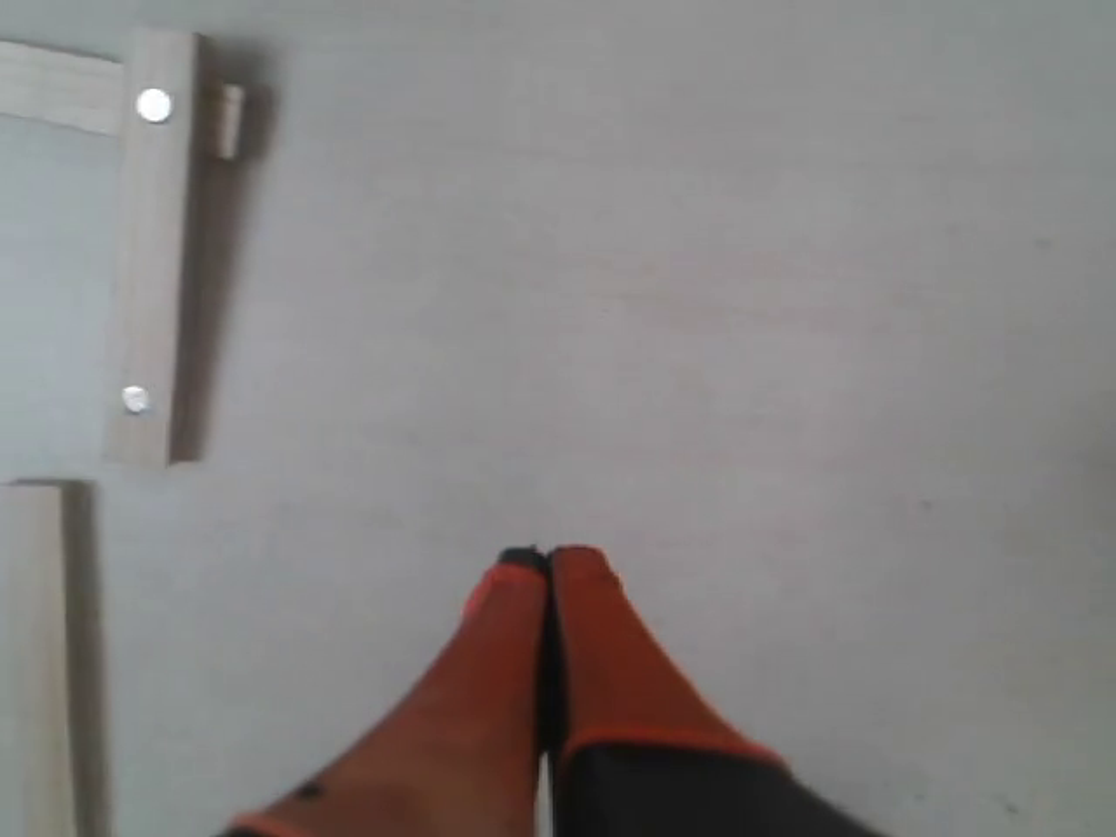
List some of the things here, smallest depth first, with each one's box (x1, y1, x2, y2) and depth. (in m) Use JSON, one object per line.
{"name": "wooden stick", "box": [106, 30, 201, 467], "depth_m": 0.206}
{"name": "wooden stick", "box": [0, 42, 246, 160], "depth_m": 0.210}
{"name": "wooden stick", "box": [0, 485, 78, 837], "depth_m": 0.233}

